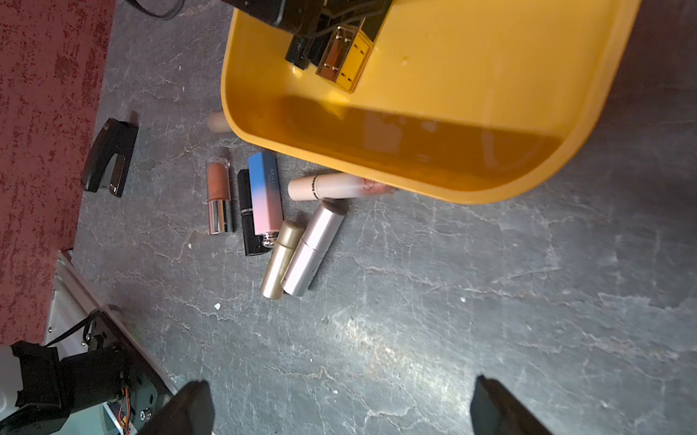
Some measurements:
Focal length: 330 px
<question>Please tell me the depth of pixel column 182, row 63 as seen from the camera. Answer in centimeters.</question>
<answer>Roughly 41.2 cm.</answer>
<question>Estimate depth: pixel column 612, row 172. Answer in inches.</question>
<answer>That's 7.1 in.</answer>
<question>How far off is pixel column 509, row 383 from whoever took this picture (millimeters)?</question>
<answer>Looks like 204 mm.</answer>
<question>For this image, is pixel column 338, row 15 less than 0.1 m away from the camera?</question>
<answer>No.</answer>
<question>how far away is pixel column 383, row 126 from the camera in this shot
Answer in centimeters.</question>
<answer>That's 25.1 cm.</answer>
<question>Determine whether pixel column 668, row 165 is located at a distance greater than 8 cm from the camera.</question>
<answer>Yes.</answer>
